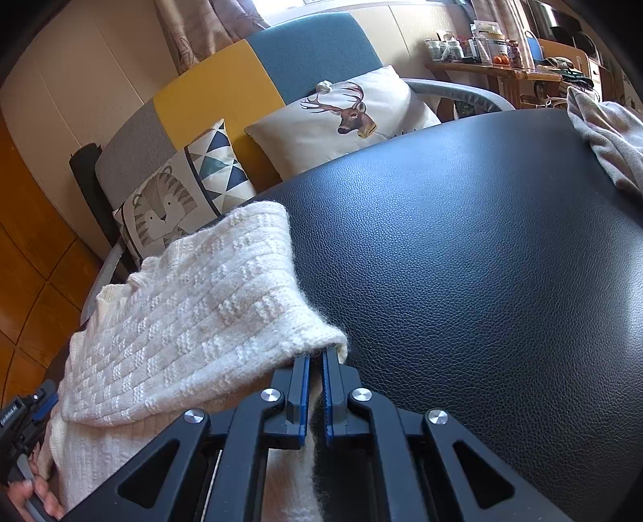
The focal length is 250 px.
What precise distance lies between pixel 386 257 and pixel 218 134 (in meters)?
0.684

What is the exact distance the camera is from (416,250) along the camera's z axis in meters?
0.157

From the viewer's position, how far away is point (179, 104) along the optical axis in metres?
0.559

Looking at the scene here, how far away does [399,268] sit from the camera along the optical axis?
6.05 inches

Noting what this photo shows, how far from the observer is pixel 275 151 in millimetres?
595

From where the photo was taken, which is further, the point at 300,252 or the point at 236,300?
the point at 300,252

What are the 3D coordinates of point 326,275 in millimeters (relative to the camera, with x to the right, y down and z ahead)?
(6, -4, 175)

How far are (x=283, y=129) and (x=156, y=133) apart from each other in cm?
46.2

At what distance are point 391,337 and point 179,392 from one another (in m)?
0.128

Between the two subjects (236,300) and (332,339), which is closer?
(332,339)

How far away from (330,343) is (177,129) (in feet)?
2.789

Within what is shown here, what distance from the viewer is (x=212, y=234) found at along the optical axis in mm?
196

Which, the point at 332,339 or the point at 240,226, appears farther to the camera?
the point at 240,226

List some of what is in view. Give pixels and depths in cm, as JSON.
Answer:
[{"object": "black table", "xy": [461, 261], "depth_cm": 13.7}]

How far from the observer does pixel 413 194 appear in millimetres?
193

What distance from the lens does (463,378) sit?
98 mm

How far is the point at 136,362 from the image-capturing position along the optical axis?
155 mm

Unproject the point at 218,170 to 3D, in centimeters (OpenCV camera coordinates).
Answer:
(-27.6, -31.2, 61.0)
